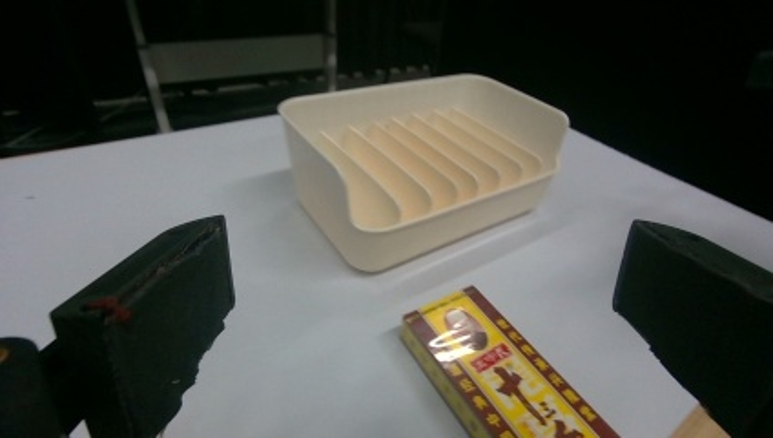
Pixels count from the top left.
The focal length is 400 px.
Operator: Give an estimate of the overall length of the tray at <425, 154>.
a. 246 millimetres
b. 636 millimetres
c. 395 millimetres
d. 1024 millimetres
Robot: a
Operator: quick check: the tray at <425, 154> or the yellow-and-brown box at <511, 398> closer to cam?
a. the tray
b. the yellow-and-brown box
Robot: b
